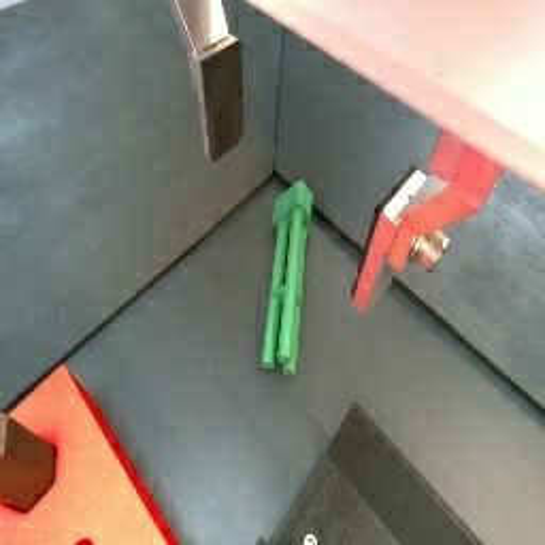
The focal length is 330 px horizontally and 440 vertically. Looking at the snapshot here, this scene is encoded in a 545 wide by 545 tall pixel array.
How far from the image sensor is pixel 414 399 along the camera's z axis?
0.950 feet

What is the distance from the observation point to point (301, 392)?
0.293 meters

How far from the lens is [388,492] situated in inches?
9.35

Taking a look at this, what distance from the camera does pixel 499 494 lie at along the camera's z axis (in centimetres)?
25.5

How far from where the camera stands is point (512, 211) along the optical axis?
28.7 cm

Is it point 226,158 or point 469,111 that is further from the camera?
point 226,158

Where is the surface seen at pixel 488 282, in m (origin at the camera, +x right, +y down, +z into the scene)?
(0.199, 0.005, 0.295)

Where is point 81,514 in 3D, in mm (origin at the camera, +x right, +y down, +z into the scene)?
(-115, 113, 207)

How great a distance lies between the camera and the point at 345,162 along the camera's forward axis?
36.2 cm

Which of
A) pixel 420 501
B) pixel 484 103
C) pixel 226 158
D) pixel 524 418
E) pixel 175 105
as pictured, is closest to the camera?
pixel 484 103

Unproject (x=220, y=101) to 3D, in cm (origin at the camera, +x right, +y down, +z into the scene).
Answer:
(-1.8, -5.2, 13.2)

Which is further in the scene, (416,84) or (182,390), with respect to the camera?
(182,390)

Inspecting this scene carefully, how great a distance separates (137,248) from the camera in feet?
1.081

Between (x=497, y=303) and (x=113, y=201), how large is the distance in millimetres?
357

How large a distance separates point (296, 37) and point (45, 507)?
411 millimetres

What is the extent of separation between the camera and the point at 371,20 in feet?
0.229

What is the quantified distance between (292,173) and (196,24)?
28.1cm

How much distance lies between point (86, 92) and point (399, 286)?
33.1 cm

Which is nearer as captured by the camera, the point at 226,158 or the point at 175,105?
the point at 175,105

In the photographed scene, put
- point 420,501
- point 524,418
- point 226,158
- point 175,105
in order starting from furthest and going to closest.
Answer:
1. point 226,158
2. point 175,105
3. point 524,418
4. point 420,501

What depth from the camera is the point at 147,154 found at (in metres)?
0.330

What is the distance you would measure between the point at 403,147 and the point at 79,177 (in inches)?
12.21

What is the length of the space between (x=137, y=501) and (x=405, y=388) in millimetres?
224
